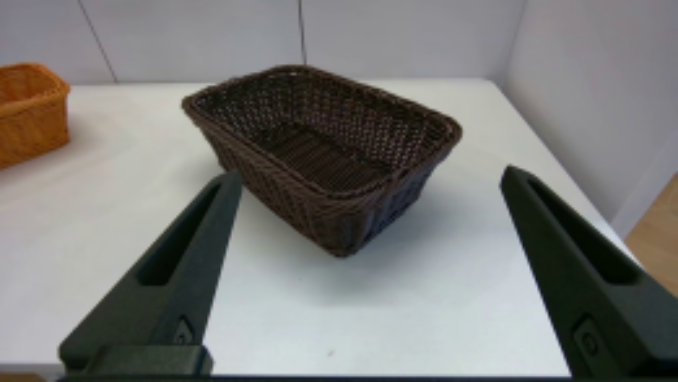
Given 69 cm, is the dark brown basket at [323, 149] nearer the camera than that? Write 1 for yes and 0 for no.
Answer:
1
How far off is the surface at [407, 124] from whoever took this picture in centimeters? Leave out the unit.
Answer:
45.3
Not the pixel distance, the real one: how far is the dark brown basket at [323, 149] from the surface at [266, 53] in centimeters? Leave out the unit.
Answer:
32.6
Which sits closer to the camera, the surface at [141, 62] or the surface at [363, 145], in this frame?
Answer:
surface at [363, 145]
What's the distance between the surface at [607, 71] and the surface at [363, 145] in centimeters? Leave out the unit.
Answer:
36.0
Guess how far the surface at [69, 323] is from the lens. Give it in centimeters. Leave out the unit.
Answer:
34.4
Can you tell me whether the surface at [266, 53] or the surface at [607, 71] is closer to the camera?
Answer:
surface at [607, 71]
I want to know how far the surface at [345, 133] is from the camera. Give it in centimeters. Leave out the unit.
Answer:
53.7
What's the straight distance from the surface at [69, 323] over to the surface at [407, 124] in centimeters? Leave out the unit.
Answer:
46.3
